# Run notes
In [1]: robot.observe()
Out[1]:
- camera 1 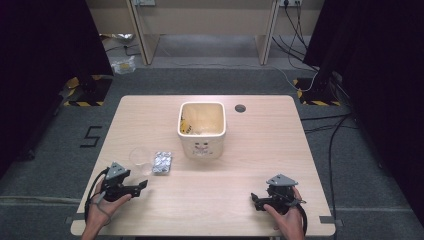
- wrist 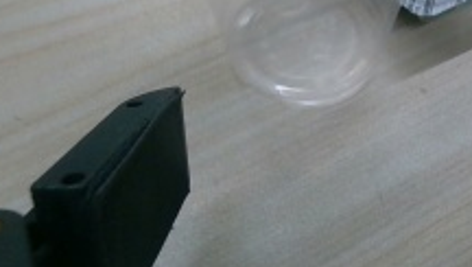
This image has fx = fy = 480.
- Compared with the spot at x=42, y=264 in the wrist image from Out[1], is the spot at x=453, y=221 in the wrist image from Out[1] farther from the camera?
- Yes
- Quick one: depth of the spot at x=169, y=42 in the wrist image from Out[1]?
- 15.4 cm
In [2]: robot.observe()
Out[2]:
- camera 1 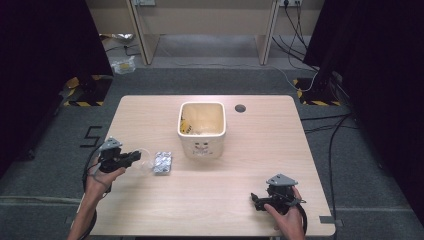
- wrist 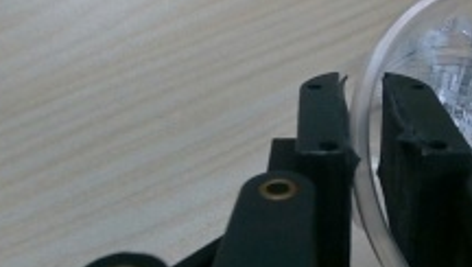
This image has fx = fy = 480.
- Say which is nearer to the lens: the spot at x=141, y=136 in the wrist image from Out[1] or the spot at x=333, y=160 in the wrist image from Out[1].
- The spot at x=141, y=136 in the wrist image from Out[1]
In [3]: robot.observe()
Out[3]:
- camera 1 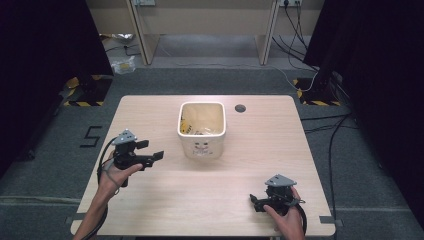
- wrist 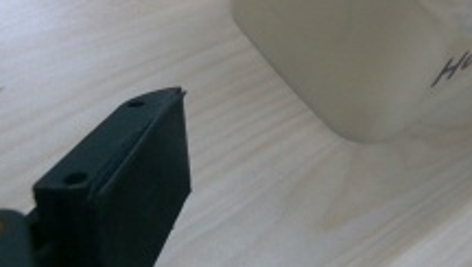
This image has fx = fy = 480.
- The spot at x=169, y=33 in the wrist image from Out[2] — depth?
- 20.9 cm
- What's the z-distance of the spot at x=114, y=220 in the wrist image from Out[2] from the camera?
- 17.3 cm
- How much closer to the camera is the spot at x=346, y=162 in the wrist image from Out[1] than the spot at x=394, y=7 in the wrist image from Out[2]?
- 8.4 cm
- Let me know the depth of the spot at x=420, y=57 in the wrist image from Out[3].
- 19.3 cm
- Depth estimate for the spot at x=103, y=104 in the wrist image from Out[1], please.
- 14.7 cm
